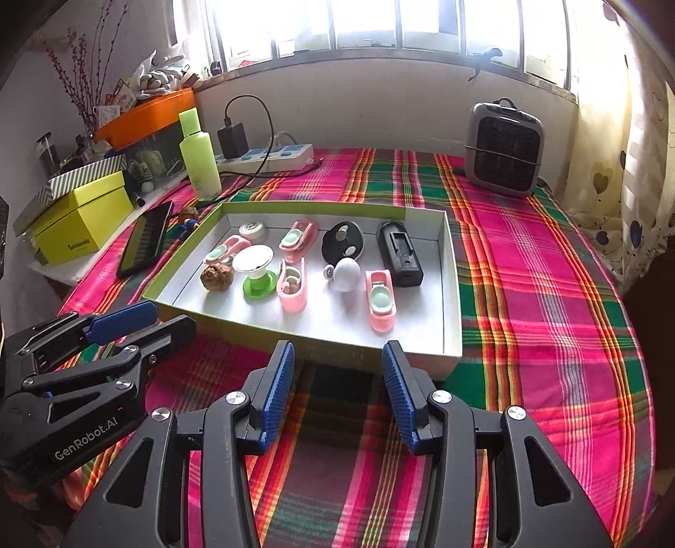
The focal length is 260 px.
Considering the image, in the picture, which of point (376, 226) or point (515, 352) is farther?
point (376, 226)

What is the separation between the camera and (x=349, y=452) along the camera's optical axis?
12.5cm

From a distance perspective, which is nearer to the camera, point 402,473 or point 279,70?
point 402,473

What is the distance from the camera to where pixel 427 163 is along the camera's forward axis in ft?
1.309

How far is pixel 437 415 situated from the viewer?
7.2 cm

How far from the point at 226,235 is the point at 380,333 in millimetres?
209

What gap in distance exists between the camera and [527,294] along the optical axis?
0.188m

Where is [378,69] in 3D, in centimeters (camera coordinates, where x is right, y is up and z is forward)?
(9.0, 44.4, 39.9)

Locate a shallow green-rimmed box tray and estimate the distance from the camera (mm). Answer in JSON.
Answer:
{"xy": [453, 286], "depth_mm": 164}

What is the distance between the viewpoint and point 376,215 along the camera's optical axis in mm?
238

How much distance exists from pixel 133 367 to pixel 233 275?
5.71 inches

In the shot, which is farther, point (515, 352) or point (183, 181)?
point (183, 181)

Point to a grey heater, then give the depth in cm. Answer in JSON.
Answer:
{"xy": [504, 147], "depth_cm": 26.4}

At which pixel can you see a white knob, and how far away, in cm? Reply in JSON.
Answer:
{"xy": [346, 274], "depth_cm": 19.5}

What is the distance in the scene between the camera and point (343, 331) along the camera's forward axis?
183 millimetres

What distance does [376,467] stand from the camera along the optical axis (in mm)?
117

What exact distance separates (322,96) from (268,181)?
272 millimetres

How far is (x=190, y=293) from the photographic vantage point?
222 millimetres

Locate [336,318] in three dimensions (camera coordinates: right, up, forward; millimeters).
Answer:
(0, -26, 191)

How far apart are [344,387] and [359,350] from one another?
0.108ft
